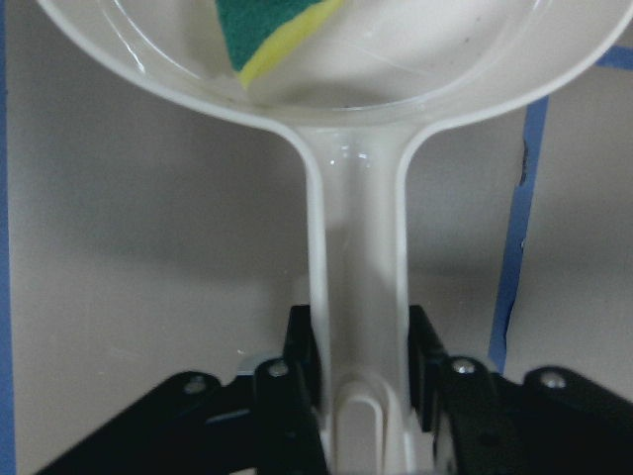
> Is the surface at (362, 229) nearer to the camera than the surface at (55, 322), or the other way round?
The surface at (362, 229).
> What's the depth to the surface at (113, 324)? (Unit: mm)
212 millimetres.
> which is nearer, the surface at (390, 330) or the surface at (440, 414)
The surface at (440, 414).
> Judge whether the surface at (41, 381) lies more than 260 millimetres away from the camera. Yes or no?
No.
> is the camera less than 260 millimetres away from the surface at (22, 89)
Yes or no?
Yes.
